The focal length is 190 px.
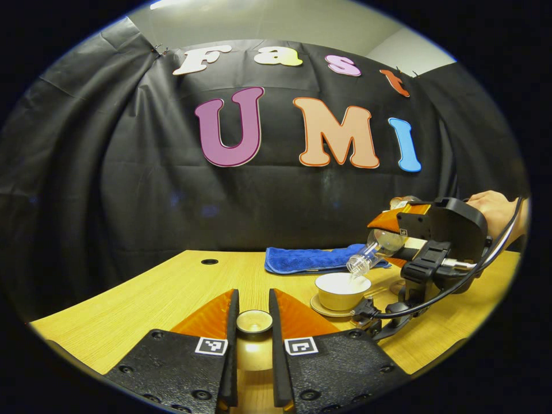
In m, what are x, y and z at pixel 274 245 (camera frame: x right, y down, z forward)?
(-0.003, 0.160, 0.655)

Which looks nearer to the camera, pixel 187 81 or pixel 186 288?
pixel 186 288

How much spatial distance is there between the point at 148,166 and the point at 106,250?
1.261ft

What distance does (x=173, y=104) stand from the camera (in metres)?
0.561

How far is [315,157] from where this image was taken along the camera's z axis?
0.598 m

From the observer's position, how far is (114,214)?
0.448m

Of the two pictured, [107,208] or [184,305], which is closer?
[184,305]

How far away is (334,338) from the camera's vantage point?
0.066 m

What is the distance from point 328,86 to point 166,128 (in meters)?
0.693

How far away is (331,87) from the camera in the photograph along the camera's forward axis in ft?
1.991

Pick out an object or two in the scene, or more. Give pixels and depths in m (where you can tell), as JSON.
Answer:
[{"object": "yellow wooden tabletop", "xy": [163, 293], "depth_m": 0.263}, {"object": "folded blue cloth", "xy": [306, 259], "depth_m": 0.436}, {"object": "small round cream teacup lid", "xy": [254, 321]}]

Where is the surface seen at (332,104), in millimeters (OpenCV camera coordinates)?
(235, -455, 602)

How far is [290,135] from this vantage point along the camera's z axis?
0.594m

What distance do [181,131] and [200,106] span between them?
14.0 centimetres

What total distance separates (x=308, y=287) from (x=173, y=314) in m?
0.263

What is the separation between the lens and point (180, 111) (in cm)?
57.3

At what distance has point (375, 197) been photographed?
2.099 feet

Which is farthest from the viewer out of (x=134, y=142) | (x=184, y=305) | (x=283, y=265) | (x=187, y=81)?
(x=187, y=81)
